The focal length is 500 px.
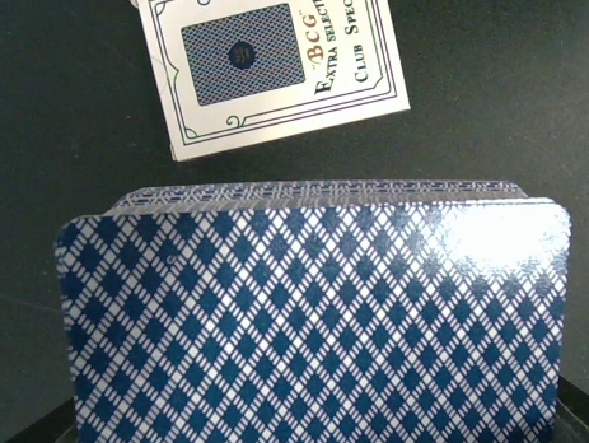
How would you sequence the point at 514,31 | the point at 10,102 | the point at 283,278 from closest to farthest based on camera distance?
the point at 283,278, the point at 514,31, the point at 10,102

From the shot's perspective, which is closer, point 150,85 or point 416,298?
point 416,298

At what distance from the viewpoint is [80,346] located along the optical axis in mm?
73

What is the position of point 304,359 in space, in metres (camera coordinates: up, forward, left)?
(-0.020, 0.072, -0.002)

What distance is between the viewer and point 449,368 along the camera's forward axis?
2.85 inches

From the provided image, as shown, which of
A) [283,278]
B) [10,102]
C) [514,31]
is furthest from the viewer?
[10,102]

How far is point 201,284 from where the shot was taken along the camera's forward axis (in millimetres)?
70

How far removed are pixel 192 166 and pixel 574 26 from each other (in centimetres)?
16.1

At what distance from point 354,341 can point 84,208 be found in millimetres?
170

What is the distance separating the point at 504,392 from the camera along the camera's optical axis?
0.241 ft

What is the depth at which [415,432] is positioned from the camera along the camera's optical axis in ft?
0.244

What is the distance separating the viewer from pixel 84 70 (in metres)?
0.203

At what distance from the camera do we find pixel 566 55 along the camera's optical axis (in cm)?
18.6

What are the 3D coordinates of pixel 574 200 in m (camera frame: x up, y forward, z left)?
(0.008, 0.194, -0.114)

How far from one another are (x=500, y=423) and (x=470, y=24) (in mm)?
161

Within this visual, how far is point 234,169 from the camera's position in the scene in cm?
20.3

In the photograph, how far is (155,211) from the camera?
2.74 inches

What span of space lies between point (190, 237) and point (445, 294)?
36mm

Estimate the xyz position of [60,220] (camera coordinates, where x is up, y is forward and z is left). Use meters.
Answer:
(0.000, 0.212, 0.096)

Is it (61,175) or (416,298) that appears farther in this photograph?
(61,175)

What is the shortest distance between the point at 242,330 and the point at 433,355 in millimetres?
28

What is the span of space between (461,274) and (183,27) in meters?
0.150
